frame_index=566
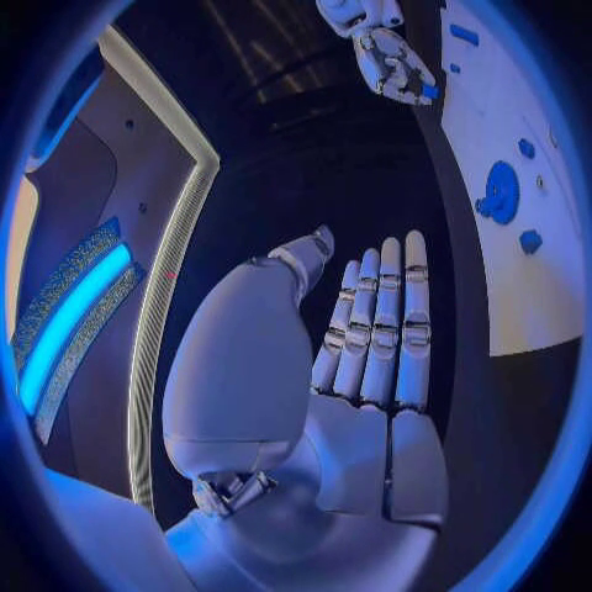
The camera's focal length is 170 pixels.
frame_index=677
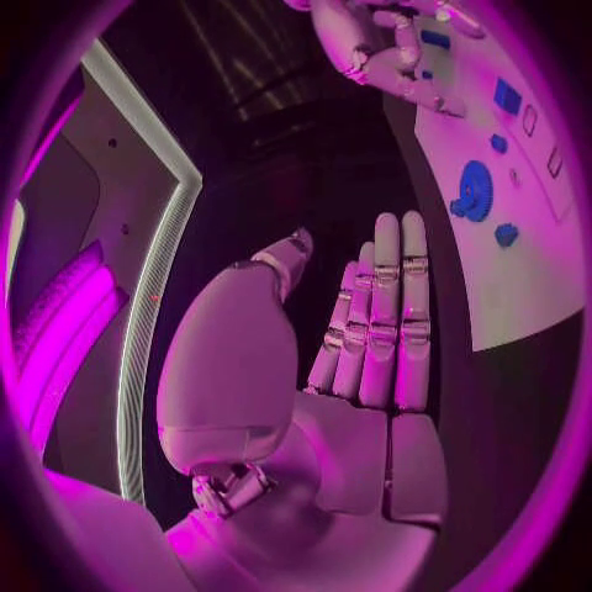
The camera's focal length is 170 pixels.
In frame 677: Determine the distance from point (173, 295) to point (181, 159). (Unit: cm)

100.0 cm.

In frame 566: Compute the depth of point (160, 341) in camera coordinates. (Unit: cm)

109.2 cm.

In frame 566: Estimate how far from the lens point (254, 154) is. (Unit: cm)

120.4 cm.

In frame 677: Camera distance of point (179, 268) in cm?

113.1 cm.

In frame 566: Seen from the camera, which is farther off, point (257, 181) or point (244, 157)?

Point (244, 157).

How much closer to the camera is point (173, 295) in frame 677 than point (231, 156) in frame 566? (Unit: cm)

32.3 cm.

